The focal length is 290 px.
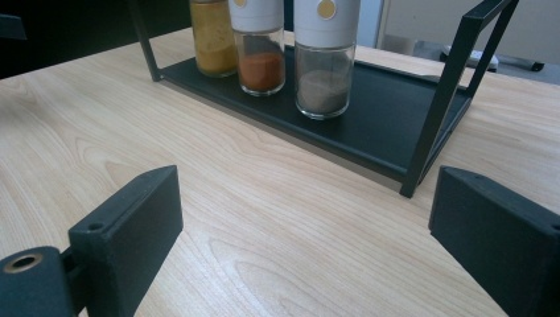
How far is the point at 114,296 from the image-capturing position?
2.41 inches

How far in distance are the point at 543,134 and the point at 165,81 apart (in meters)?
0.51

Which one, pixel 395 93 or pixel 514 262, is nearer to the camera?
pixel 514 262

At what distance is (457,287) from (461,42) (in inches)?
5.90

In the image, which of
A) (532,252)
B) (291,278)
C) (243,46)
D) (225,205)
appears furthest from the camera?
(243,46)

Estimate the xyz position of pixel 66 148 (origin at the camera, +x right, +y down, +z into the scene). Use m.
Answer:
(-0.247, -0.012, 0.331)

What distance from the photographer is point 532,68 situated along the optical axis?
1.84 meters

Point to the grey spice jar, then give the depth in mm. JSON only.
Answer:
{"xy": [322, 62], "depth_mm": 268}

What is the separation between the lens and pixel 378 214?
0.743 feet

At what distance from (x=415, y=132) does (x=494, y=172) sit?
8.1 centimetres

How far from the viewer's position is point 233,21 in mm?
314

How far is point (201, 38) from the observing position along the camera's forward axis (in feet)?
1.26

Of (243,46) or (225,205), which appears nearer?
(225,205)

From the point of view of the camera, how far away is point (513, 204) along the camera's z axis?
69 mm

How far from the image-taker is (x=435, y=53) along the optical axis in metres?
2.18

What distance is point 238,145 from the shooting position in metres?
0.31

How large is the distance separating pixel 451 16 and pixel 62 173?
1.62 meters

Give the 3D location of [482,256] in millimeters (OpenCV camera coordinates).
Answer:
(54, 26, 76)
